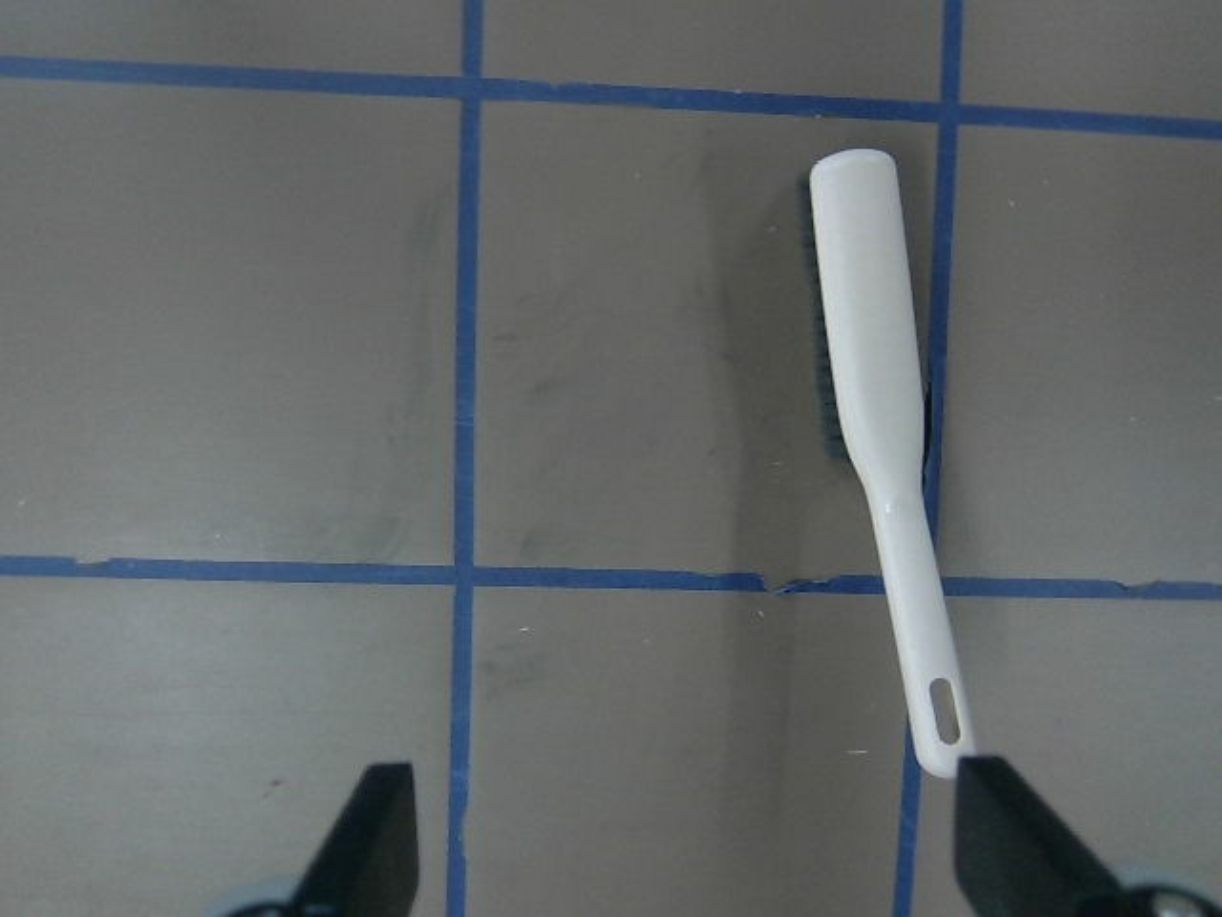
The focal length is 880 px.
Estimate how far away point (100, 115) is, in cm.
41.6
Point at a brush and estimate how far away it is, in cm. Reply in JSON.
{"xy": [854, 182], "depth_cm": 38.6}
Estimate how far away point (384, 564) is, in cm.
44.4
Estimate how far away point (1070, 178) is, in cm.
44.3
